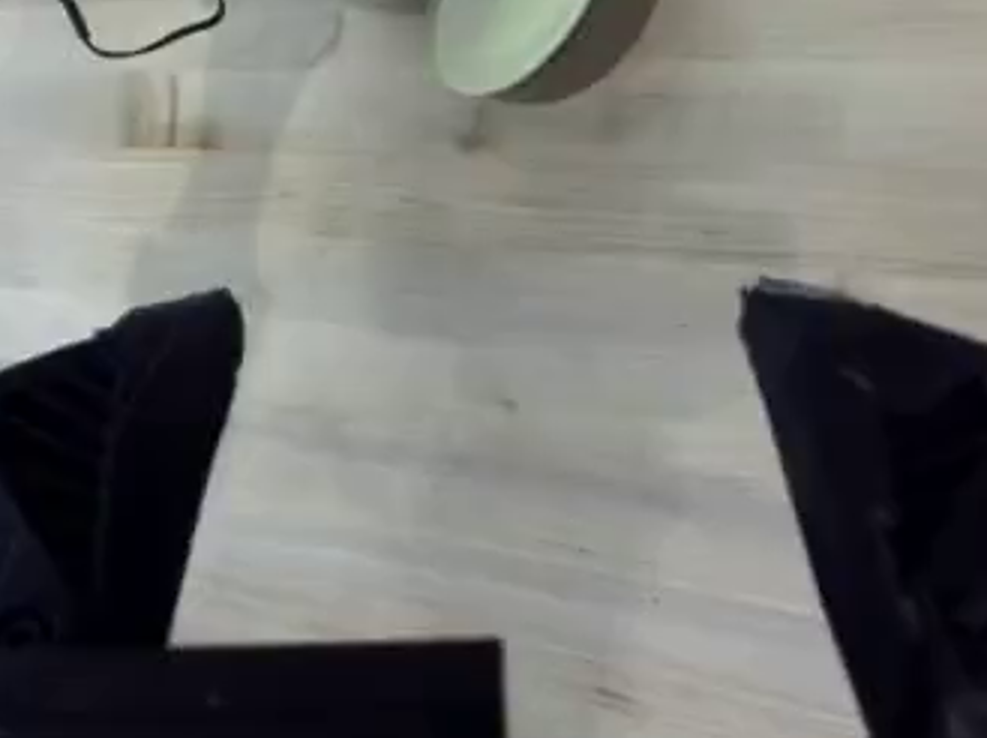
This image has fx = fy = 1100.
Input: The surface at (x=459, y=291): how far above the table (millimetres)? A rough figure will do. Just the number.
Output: 0
